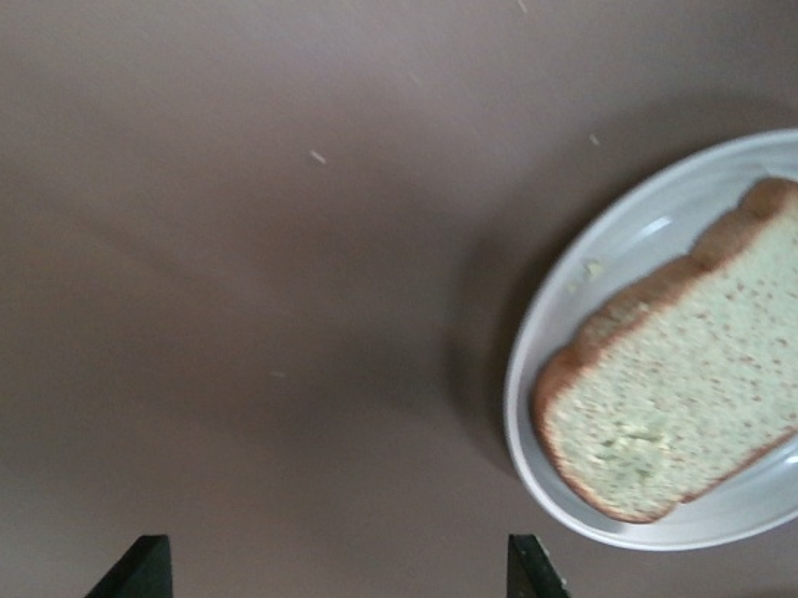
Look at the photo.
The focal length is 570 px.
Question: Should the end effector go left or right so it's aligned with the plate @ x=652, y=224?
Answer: right

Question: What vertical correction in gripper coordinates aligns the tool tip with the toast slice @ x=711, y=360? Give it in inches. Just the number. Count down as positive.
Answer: -1.7

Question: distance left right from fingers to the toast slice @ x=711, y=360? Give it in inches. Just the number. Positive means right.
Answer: 5.7

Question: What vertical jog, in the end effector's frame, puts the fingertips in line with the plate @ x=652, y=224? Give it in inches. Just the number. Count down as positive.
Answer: -3.9

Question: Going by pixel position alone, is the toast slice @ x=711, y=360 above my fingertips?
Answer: yes

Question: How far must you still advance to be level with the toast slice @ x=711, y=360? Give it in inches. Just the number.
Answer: 2.7

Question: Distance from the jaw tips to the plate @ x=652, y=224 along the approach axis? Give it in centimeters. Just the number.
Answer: 7.0

